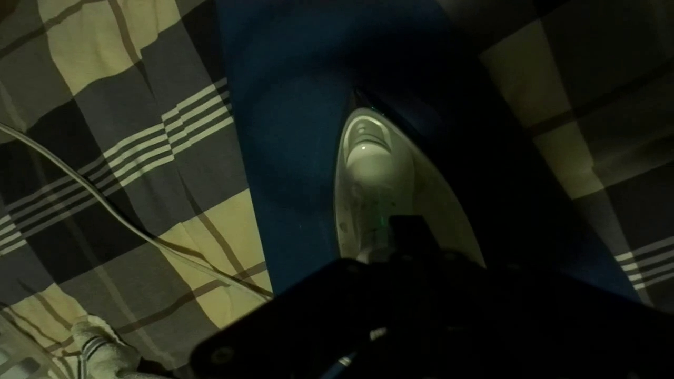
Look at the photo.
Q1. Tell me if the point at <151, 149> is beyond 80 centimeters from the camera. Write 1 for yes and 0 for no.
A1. 0

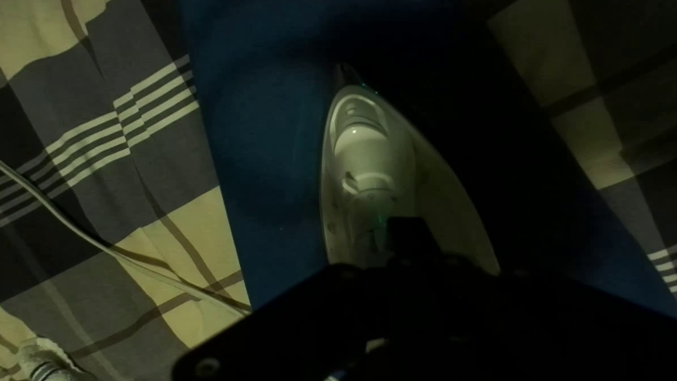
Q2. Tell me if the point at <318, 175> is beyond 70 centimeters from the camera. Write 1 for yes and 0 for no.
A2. 0

